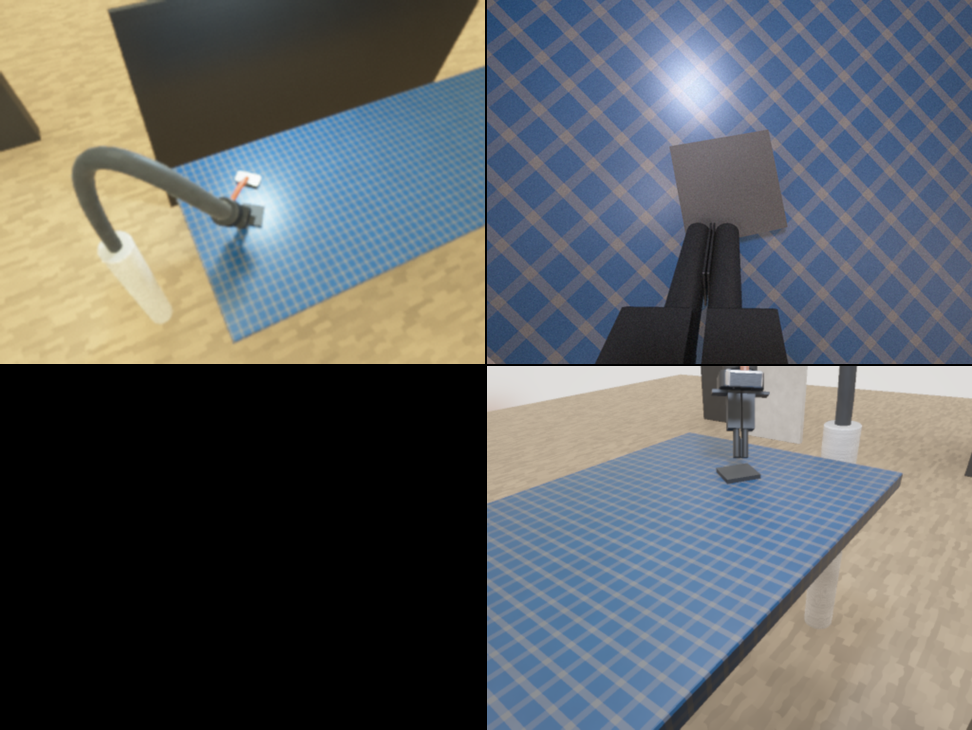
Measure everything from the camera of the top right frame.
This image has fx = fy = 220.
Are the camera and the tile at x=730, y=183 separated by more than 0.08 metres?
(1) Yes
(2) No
1
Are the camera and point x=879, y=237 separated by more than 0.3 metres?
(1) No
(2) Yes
1
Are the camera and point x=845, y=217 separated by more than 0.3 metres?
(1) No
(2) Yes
1
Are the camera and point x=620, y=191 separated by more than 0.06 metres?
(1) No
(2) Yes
2
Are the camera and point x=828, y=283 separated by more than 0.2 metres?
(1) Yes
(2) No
2
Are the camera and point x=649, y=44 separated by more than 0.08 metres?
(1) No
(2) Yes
2
